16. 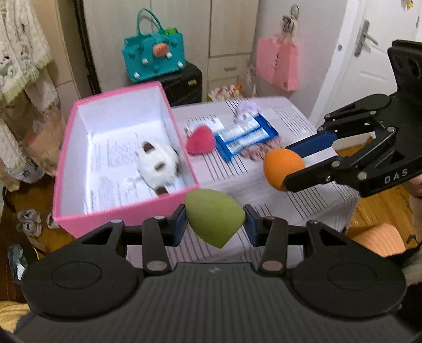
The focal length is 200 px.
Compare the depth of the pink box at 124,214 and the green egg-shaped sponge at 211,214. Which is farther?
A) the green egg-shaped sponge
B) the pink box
B) the pink box
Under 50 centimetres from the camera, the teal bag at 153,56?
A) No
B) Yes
A) No
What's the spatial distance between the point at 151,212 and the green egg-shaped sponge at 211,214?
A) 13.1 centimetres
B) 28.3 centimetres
A) 13.1 centimetres
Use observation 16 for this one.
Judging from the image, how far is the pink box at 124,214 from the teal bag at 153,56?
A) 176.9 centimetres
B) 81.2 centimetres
B) 81.2 centimetres
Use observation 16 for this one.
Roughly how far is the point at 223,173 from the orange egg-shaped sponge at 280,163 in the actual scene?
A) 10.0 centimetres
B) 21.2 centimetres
B) 21.2 centimetres
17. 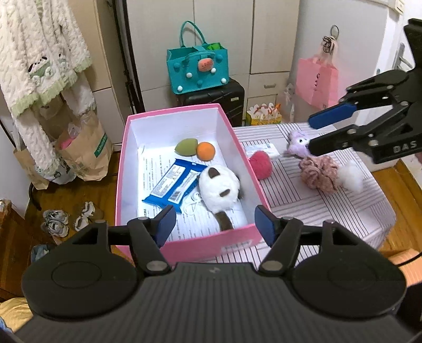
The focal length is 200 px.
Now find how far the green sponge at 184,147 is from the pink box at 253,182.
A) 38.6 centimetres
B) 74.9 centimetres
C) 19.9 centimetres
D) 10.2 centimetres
C) 19.9 centimetres
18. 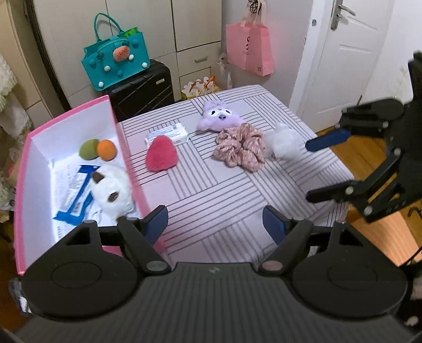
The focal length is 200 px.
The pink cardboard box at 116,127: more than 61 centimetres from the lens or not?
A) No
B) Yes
A) No
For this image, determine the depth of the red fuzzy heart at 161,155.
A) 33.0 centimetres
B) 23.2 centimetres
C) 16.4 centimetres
A) 33.0 centimetres
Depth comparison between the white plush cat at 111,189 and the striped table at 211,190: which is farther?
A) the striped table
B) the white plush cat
A) the striped table
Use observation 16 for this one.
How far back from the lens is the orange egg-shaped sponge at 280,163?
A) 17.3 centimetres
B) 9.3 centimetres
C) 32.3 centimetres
A) 17.3 centimetres
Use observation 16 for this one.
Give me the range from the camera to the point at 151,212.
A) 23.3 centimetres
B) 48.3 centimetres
A) 23.3 centimetres
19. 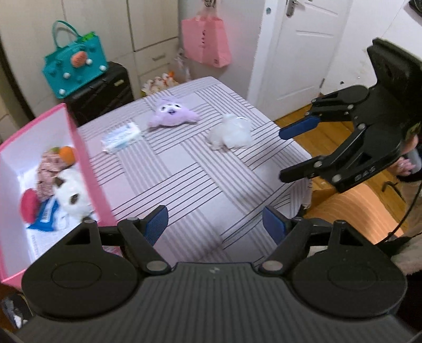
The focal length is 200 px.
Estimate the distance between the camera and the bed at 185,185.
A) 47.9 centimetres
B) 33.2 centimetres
B) 33.2 centimetres
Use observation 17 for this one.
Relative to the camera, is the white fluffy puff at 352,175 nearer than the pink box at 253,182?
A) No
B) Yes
A) No
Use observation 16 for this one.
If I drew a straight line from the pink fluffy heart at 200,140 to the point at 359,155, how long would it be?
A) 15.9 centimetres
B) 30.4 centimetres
B) 30.4 centimetres
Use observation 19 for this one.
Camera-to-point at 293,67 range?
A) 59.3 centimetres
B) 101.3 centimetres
B) 101.3 centimetres
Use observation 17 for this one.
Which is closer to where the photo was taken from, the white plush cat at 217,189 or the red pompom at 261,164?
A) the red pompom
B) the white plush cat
B) the white plush cat
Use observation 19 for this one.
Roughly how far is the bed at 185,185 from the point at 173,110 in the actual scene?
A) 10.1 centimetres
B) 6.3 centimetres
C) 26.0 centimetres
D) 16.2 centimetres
D) 16.2 centimetres
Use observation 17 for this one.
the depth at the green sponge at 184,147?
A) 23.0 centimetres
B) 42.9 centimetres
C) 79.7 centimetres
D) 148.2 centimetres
B) 42.9 centimetres
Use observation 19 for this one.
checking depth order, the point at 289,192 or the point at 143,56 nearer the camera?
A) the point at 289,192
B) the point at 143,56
A) the point at 289,192
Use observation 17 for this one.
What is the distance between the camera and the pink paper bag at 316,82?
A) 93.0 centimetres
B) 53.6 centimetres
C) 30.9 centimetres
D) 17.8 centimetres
A) 93.0 centimetres
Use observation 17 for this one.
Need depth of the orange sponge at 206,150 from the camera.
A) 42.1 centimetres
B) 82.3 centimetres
A) 42.1 centimetres
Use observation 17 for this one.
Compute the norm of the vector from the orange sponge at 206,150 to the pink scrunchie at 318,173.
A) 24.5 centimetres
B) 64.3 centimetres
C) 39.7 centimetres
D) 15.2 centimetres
A) 24.5 centimetres
